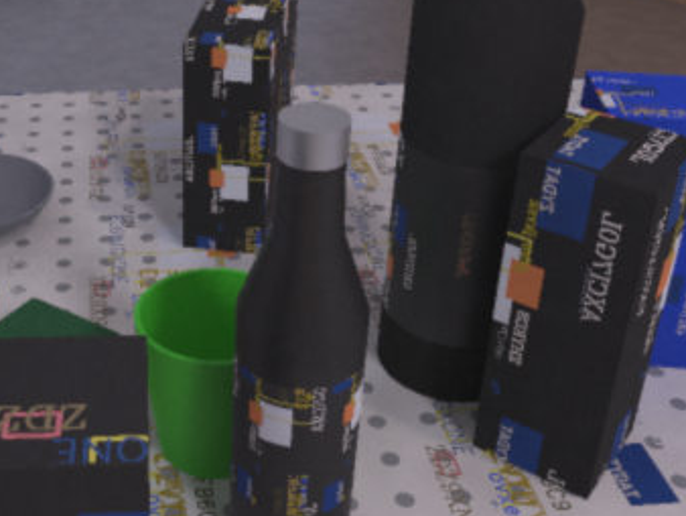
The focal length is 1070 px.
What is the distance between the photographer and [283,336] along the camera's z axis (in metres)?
0.460

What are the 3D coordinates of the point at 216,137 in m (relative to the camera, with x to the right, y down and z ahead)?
(-0.087, -0.083, 0.726)

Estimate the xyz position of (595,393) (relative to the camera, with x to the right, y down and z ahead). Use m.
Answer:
(0.124, 0.066, 0.565)

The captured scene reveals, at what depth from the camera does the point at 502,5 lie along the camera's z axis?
0.532m

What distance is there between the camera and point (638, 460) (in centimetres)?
62.9

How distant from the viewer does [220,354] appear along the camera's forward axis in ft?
2.023

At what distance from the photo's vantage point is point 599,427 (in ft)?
1.879

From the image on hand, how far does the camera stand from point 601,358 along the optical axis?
554 mm

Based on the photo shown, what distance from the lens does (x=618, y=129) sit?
1.824 feet

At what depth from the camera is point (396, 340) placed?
654 mm

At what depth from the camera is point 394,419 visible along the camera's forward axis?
638mm
